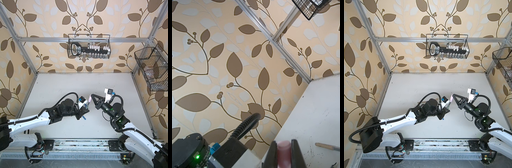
Query: From this vantage point, how far off is the tan pen @ column 330, row 147?
Options: 16 cm | 7 cm | 34 cm | 3 cm
Result: 34 cm
Query: 100 cm — is the point at column 336, row 57 closer than that to the camera?
Options: Yes | No
Result: Yes
Query: What is the depth separation between the point at column 283, row 15 and the point at column 198, row 58, the farther of the two?
Options: 17 cm | 11 cm | 37 cm | 25 cm
Result: 11 cm
Query: distance the point at column 320, row 28 and the tan pen @ column 330, row 147
Options: 106 cm | 51 cm
Result: 51 cm
Query: What is the depth value of the point at column 270, row 45?
Options: 88 cm | 29 cm | 51 cm
Result: 88 cm
Query: Give the depth of the point at column 249, row 87 relative to the camera.
Options: 35 cm | 80 cm | 53 cm
Result: 80 cm
Query: Would the point at column 175, row 113 be more than 100 cm from the camera in this shot?
Options: Yes | No
Result: No
Query: Quick check: how far is the point at column 270, row 45 from the point at column 336, row 57?
Options: 48 cm | 72 cm
Result: 48 cm
